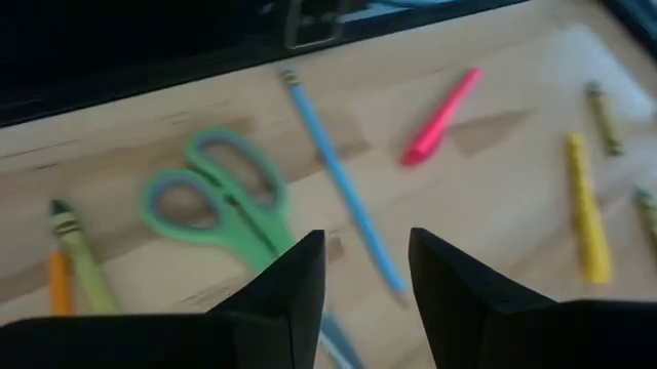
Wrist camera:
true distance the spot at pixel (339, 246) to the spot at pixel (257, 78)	13.4 centimeters
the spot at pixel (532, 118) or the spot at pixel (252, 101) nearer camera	the spot at pixel (252, 101)
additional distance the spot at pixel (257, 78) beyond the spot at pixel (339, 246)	3.1 centimeters
